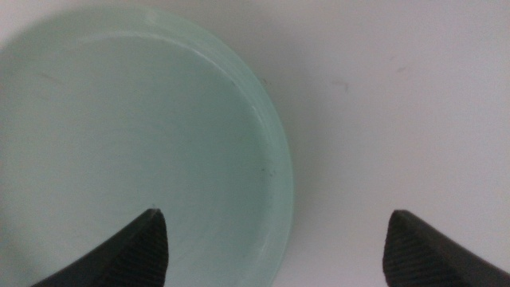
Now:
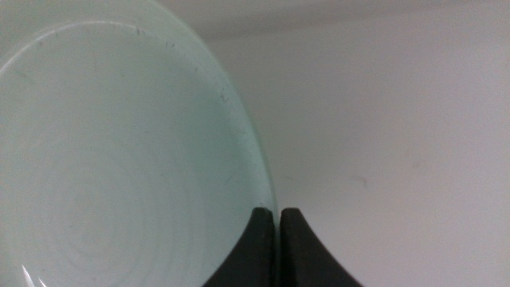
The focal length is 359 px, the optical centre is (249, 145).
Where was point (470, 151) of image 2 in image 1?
[444, 50]
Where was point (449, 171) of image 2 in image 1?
[421, 69]
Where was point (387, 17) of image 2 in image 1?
out of view
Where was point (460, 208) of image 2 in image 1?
[427, 107]
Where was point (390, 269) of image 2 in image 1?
[354, 168]
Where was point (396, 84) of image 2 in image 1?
out of view
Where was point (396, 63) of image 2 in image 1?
out of view
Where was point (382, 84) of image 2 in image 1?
out of view
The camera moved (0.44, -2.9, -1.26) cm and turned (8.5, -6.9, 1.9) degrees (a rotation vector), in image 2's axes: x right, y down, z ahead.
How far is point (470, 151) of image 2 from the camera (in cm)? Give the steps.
Match in image 1: (444, 50)
Lens distortion: small
With the camera's turn undone = (444, 50) rotated by (-8.5, 6.9, -1.9) degrees = (494, 93)
Parallax in y = 93 - 151 = -58 px
Pixels from centre = 93 - 145 = -52 px
Depth = (focal length · move down - pixels from centre · move ahead) / parallax = (359 · (-2.9) - (-52) · (-1.26)) / (-58) = (-1041.1 - 65.52) / (-58) = -1106.62 / (-58) = 19.1 cm
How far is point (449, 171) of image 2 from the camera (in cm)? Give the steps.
Match in image 1: (421, 69)
Lens distortion: small
With the camera's turn undone = (421, 69) rotated by (-8.5, 6.9, -1.9) degrees = (471, 114)
Parallax in y = 114 - 171 = -57 px
Pixels from centre = 114 - 145 = -31 px
Depth = (focal length · move down - pixels from centre · move ahead) / parallax = (359 · (-2.9) - (-31) · (-1.26)) / (-57) = (-1041.1 - 39.06) / (-57) = -1080.16 / (-57) = 19.0 cm
